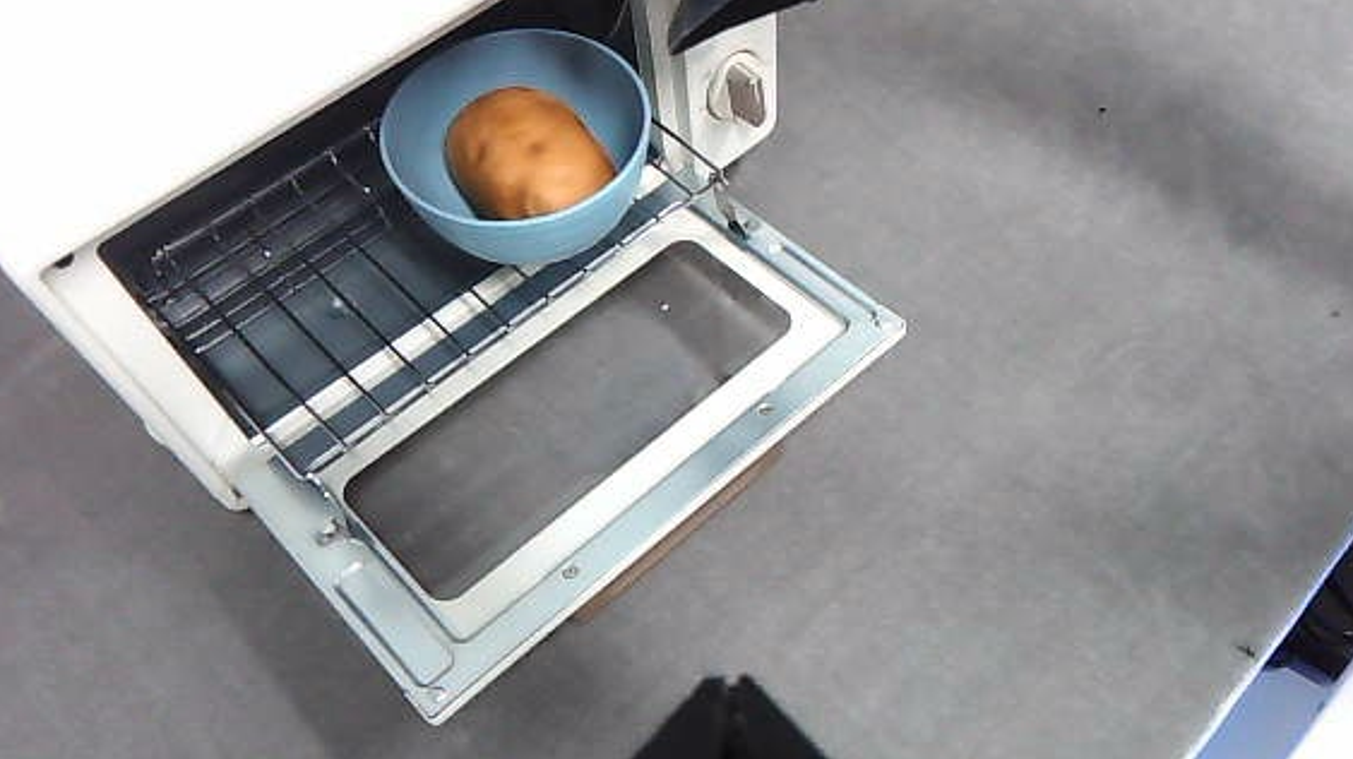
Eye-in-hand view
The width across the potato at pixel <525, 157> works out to 6.2 centimeters.
